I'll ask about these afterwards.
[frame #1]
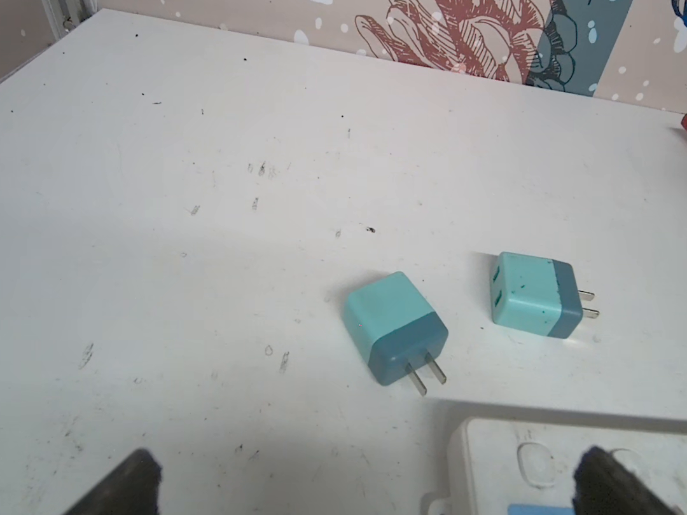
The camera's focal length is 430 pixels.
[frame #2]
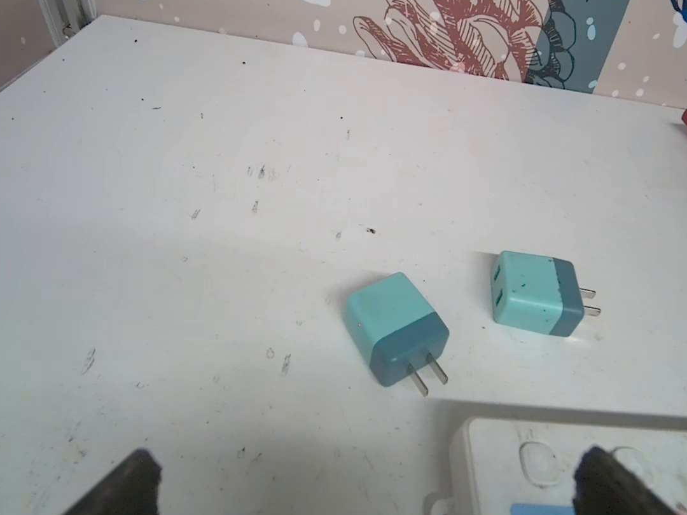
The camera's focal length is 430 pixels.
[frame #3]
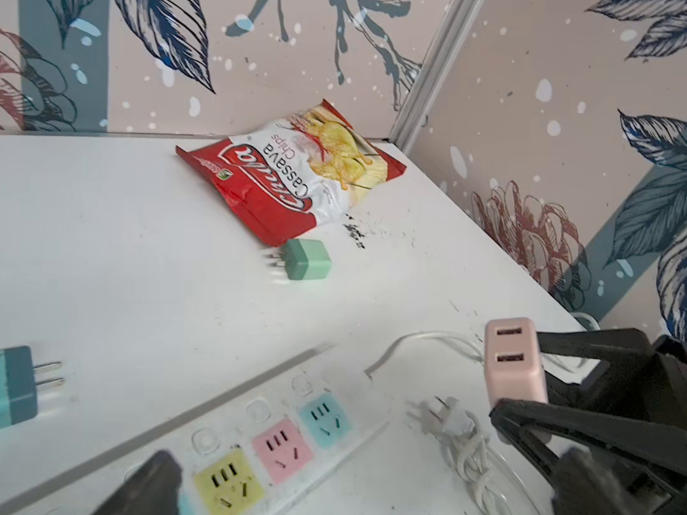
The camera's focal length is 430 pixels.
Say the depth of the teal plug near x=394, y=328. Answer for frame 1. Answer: 22.4 cm.
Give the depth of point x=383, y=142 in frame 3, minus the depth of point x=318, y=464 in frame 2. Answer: 72.6 cm.
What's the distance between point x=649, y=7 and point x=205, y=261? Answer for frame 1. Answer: 52.9 cm.
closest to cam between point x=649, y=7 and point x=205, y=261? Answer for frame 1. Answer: Point x=205, y=261.
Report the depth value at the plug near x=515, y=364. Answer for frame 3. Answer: 20.5 cm.
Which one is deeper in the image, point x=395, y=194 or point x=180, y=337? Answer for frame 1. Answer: Point x=395, y=194.
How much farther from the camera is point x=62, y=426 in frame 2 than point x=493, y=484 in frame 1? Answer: 2.8 cm.
